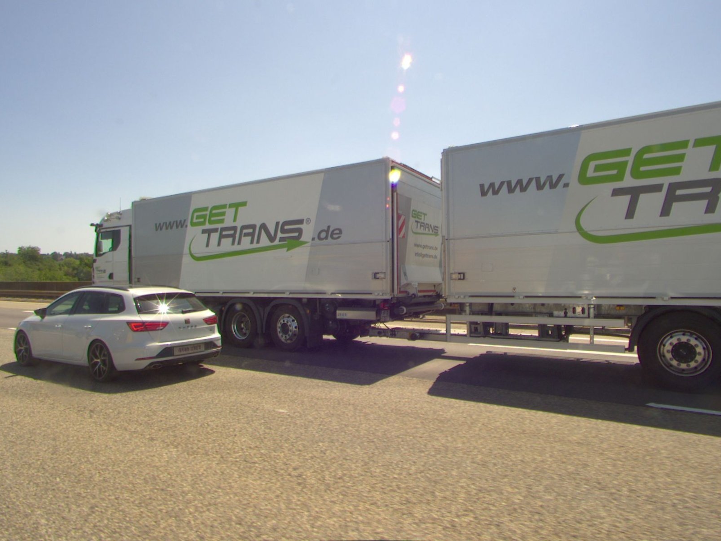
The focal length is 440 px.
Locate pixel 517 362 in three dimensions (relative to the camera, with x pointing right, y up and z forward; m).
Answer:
(2.88, -1.62, 8.03)

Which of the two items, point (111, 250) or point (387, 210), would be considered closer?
point (387, 210)

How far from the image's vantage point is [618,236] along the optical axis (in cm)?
606

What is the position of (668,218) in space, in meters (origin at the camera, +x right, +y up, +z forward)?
(4.15, 0.67, 5.86)

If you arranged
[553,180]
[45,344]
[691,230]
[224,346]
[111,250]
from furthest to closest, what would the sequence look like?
1. [111,250]
2. [45,344]
3. [224,346]
4. [553,180]
5. [691,230]

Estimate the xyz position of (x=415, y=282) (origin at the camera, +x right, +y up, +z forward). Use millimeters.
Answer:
(1049, -219, 8343)

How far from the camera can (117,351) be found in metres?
6.56

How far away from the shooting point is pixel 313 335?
29.9ft

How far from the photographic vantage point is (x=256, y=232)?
9.94 metres

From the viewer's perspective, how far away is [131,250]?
12600 mm

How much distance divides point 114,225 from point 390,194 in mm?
9255

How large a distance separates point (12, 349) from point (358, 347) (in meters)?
7.73

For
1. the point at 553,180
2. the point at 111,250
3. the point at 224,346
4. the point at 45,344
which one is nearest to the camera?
the point at 553,180

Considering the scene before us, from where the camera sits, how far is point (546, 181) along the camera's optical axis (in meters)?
6.48

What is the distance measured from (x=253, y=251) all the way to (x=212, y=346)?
324 cm

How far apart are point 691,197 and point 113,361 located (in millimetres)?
8254

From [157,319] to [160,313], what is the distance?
0.10m

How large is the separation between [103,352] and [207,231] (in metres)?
4.52

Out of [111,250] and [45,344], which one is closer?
[45,344]

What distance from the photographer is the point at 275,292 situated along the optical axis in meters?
9.39

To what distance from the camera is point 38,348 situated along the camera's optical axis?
795cm

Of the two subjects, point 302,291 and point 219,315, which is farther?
point 302,291

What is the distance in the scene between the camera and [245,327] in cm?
1052
